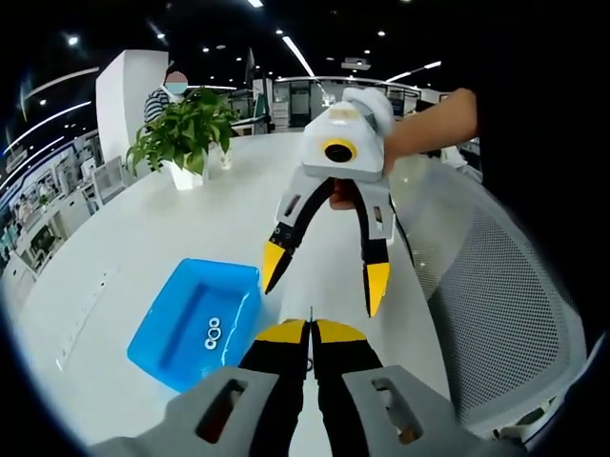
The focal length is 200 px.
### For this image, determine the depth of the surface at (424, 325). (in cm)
Roughly 20.7 centimetres.

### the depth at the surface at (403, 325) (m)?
Roughly 0.213 metres.

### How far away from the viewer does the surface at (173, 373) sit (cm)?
Roughly 14.7 centimetres.

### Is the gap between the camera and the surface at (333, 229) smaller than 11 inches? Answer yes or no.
No.

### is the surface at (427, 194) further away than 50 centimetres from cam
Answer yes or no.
No.

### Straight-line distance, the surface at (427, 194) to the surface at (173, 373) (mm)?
Roughly 507 millimetres.

